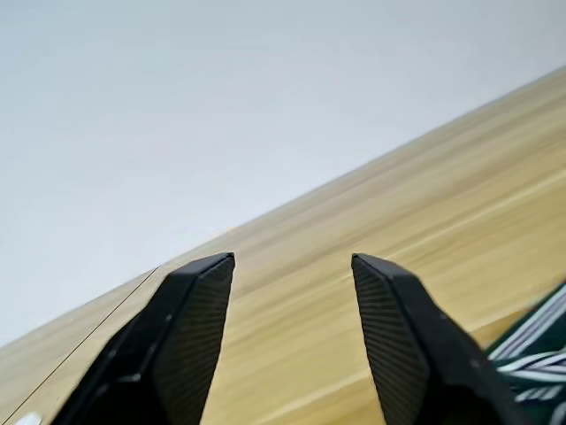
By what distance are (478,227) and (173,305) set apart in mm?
272

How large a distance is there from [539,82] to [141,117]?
0.791 meters

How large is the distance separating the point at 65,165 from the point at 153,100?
0.216 m

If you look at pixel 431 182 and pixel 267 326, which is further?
pixel 431 182

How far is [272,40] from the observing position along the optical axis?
473 mm

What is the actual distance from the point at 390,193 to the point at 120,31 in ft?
1.735

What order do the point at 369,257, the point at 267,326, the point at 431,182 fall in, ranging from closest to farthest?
the point at 369,257
the point at 267,326
the point at 431,182

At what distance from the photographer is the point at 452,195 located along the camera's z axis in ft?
1.050

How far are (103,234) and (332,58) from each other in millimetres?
578

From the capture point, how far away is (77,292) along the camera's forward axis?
0.610 metres

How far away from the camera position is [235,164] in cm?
54.0

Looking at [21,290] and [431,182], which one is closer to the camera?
[431,182]

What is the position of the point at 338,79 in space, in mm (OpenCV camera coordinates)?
(97, -280, 502)

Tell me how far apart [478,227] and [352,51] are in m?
0.408

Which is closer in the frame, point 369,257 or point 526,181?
point 369,257

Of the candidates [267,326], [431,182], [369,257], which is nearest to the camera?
[369,257]

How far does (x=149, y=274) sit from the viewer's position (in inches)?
23.14

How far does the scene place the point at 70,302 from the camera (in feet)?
2.021

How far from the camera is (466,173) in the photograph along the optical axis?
352mm

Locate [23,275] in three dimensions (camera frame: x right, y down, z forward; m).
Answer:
(-0.579, 0.103, 0.584)

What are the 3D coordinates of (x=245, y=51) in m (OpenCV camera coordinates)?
(-0.073, -0.314, 0.476)

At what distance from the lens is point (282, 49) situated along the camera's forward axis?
1.569 ft

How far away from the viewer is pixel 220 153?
0.531 m
